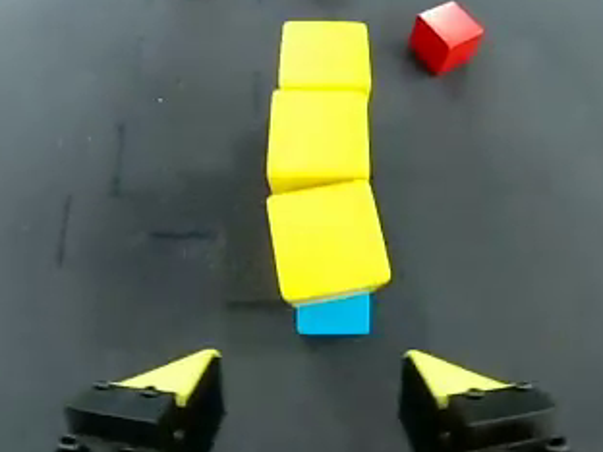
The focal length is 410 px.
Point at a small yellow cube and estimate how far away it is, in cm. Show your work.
Location: (319, 128)
Edges: (269, 141), (368, 141)
Size in the image = 368 - 269 = 99 px
Actual size ≈ 3.1 cm
Distance from the camera = focal length · actual size / size in the image = 410 · 3.1 / 99 = 12.8 cm
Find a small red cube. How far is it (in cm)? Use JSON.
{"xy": [443, 41], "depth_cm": 21.5}
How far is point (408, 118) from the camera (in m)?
0.229
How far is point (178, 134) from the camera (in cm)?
22.8
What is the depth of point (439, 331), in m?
0.192
